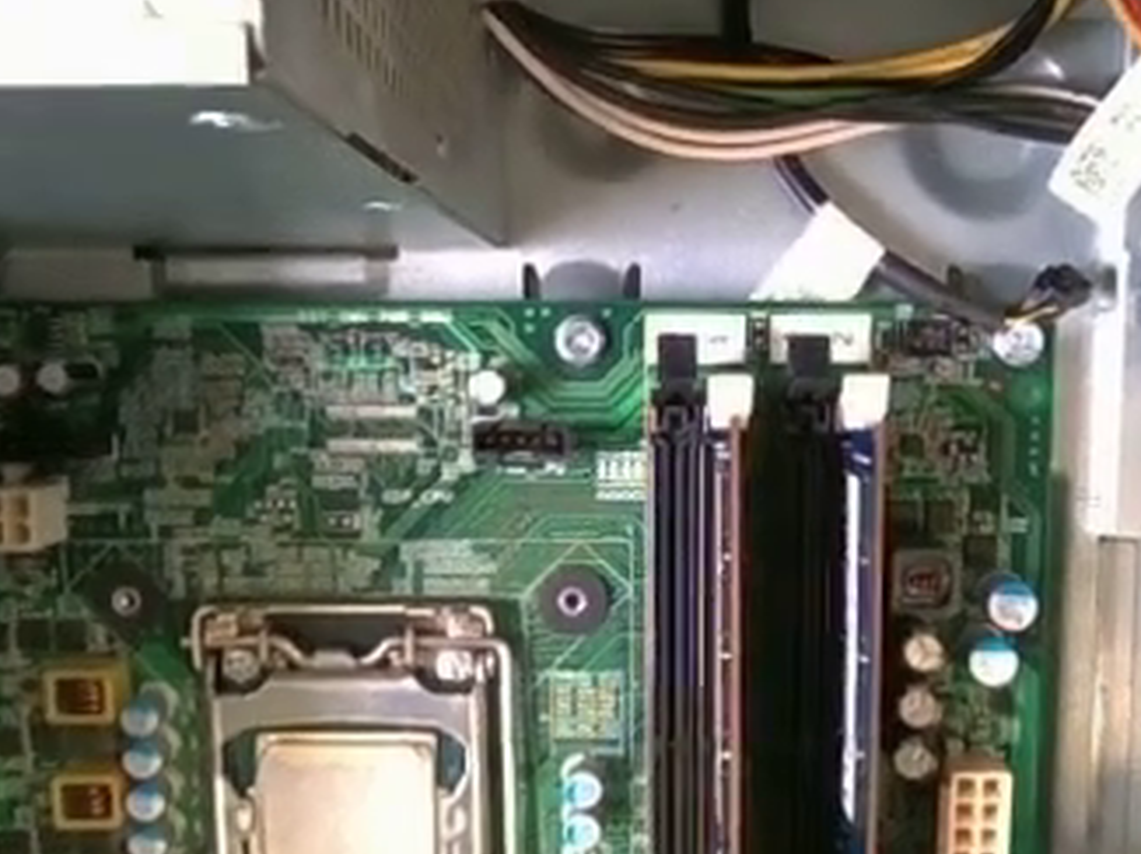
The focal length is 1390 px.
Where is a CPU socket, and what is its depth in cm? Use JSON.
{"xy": [362, 719], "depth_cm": 23.0}
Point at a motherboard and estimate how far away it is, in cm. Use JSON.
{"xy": [292, 691], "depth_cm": 22.9}
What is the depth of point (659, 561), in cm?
22.5
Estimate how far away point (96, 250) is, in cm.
22.4
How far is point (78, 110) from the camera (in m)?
0.093
